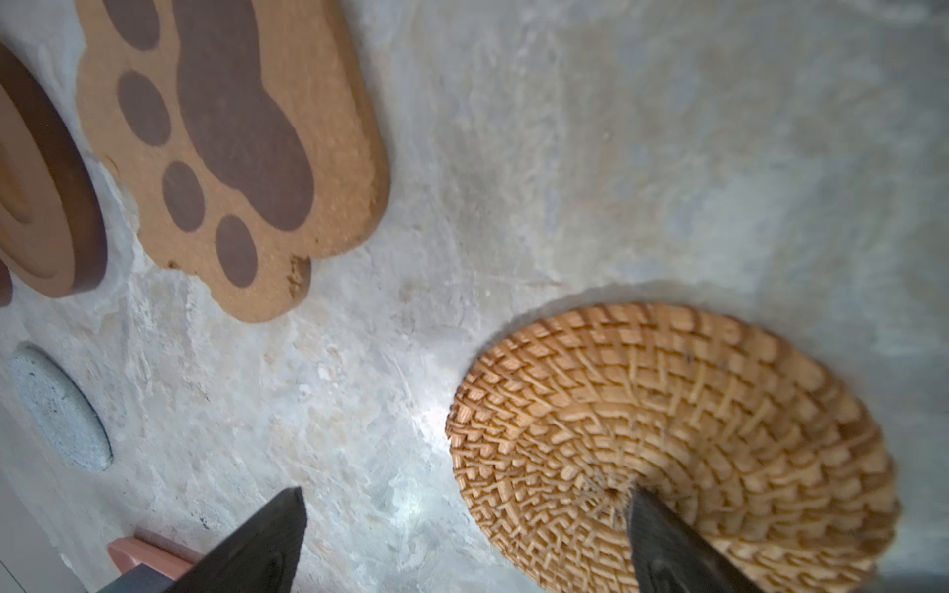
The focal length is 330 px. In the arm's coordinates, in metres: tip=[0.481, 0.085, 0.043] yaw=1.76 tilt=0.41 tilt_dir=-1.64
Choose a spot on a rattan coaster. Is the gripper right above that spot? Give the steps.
Rattan coaster: at (664, 398)
Where the gripper would land: (474, 464)
Error right in the picture ≈ 0.048 m
Error up in the picture ≈ 0.036 m
Picture right, in the arm's axes = (cos(yaw), sin(yaw)) = (cos(1.76), sin(1.76)) = (-0.188, 0.982)
Picture up, in the arm's axes = (-sin(yaw), cos(yaw)) = (-0.982, -0.188)
Move = error right × picture right + error up × picture up = 0.048 × (-0.188, 0.982) + 0.036 × (-0.982, -0.188) = (-0.044, 0.040) m
Target = tip + move = (0.481, 0.085) + (-0.044, 0.040) = (0.437, 0.125) m
Length of the move = √((-0.044)² + 0.040²) = 0.059 m
Lined up (within 0.02 m)? 0.059 ≥ 0.02, so no
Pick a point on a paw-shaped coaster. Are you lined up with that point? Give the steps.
Paw-shaped coaster: at (229, 120)
Where the gripper would land: (474, 464)
Error right in the picture ≈ -0.076 m
Error up in the picture ≈ 0.097 m
Picture right, in the arm's axes = (cos(yaw), sin(yaw)) = (cos(1.76), sin(1.76)) = (-0.188, 0.982)
Picture up, in the arm's axes = (-sin(yaw), cos(yaw)) = (-0.982, -0.188)
Move = error right × picture right + error up × picture up = -0.076 × (-0.188, 0.982) + 0.097 × (-0.982, -0.188) = (-0.081, -0.093) m
Target = tip + move = (0.481, 0.085) + (-0.081, -0.093) = (0.400, -0.008) m
Length of the move = √((-0.081)² + (-0.093)²) = 0.123 m
Lined up (within 0.02 m)? 0.123 ≥ 0.02, so no
